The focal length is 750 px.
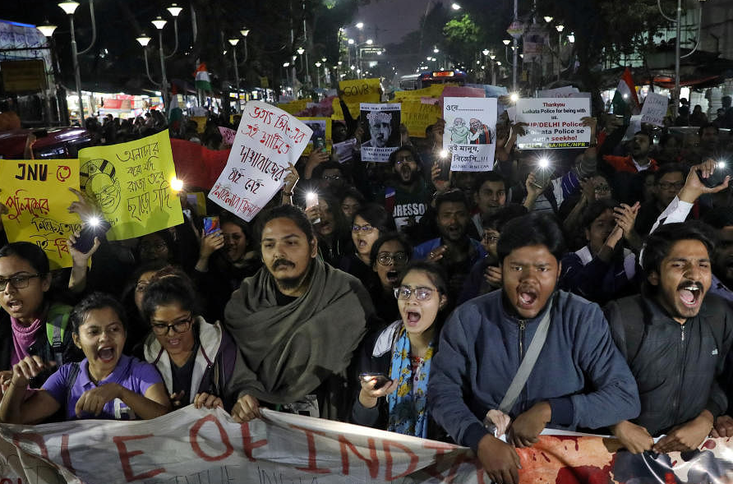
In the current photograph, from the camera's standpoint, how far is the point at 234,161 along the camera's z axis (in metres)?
5.04

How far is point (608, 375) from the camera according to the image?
108 inches

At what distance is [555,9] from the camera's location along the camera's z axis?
29237 millimetres

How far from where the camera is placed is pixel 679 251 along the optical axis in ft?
9.42

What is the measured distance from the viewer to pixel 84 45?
31.2 meters

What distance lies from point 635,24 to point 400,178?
70.9 ft

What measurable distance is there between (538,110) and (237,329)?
5.02 m

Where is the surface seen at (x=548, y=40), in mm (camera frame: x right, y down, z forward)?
(9274, -10247, 37869)

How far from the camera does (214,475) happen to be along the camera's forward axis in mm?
3064

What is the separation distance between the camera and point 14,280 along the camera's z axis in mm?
3674

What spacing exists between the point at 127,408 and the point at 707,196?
16.4 ft

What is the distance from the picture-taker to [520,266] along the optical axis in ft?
9.36

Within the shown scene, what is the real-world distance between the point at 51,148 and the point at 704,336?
28.3 feet

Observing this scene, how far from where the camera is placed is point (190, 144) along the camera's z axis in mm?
6572

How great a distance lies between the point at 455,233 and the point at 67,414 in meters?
2.63

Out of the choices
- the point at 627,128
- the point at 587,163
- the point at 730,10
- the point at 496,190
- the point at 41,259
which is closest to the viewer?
the point at 41,259

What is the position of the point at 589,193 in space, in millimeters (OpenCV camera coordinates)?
(1706, -371, 5647)

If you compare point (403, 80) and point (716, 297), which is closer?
point (716, 297)

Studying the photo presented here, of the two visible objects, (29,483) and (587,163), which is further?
(587,163)

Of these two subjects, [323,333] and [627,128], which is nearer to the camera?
[323,333]

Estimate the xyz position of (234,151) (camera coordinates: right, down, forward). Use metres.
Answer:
(-0.87, -0.60, 5.05)

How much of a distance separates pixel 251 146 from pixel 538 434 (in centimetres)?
308

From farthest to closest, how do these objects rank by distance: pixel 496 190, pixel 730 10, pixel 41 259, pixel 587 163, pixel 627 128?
pixel 730 10
pixel 627 128
pixel 587 163
pixel 496 190
pixel 41 259
